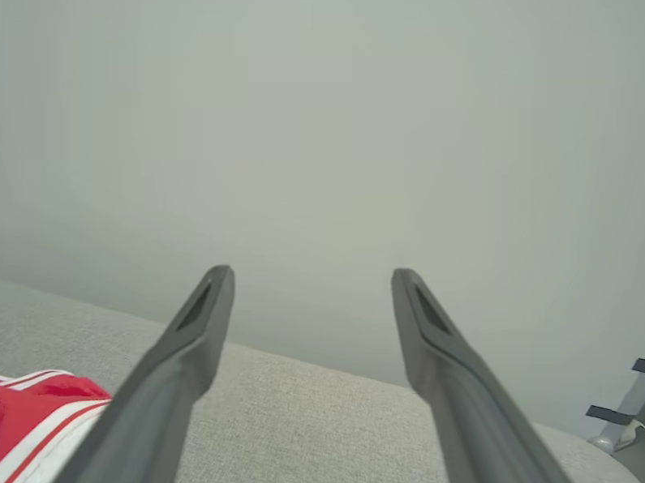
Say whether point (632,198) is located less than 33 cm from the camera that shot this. nope
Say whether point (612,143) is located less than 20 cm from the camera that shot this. nope
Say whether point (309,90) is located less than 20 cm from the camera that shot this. nope
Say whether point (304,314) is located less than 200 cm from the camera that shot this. yep
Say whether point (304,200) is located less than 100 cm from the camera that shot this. yep
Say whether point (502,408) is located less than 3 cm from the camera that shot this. nope
